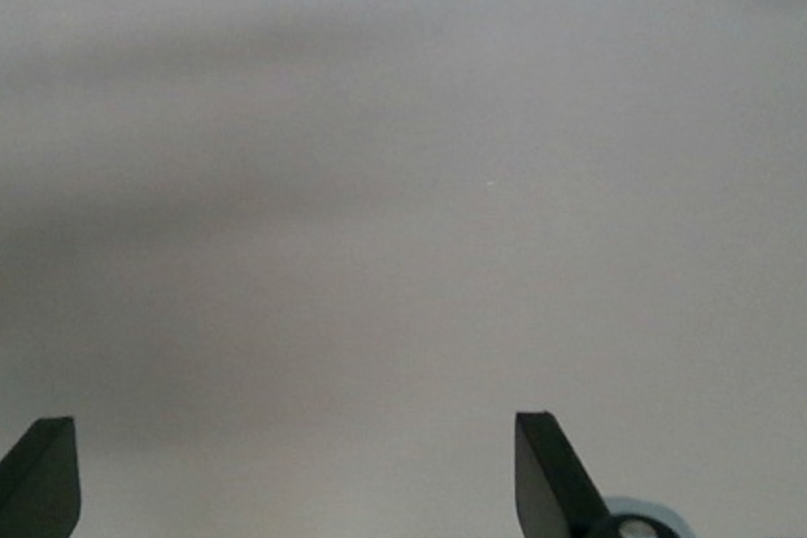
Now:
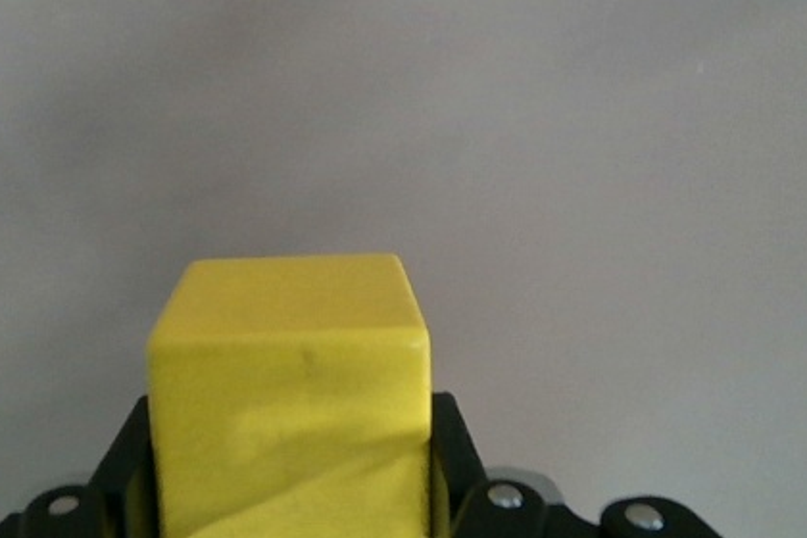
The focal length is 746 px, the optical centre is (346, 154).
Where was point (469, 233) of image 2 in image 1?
[326, 228]
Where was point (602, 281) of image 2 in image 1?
[400, 291]
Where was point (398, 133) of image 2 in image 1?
[302, 147]
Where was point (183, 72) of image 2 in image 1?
[187, 62]
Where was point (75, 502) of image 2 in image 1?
on the gripper
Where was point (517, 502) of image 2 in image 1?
on the gripper
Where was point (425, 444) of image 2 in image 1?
on the gripper
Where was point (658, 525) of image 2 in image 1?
on the gripper
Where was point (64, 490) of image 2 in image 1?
on the gripper
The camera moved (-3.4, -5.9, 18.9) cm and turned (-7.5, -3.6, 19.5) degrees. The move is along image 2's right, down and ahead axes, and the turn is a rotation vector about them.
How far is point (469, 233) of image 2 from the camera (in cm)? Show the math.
Match in image 1: (326, 228)
Lens distortion: small
With the camera's turn undone = (326, 228) rotated by (7.5, 3.6, -19.5) degrees = (381, 126)
Disparity in y = 126 - 233 = -107 px
Pixels from centre = 126 - 154 = -28 px
Depth = (focal length * move down - pixels from centre * move ahead) / disparity = (746 * (-5.9) - (-28) * 18.9) / (-107) = (-4401.4 - (-529.2)) / (-107) = -3872.2 / (-107) = 36.2 cm
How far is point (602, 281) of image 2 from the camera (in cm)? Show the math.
Match in image 1: (400, 291)
Lens distortion: small
With the camera's turn undone = (400, 291) rotated by (7.5, 3.6, -19.5) degrees = (472, 161)
Disparity in x = 472 - 602 = -130 px
Pixels from centre = 472 - 346 = 126 px
Depth = (focal length * move right - pixels from centre * move ahead) / disparity = (746 * (-3.4) - 126 * 18.9) / (-130) = (-2536.4 - 2381.4) / (-130) = -4917.8 / (-130) = 37.8 cm
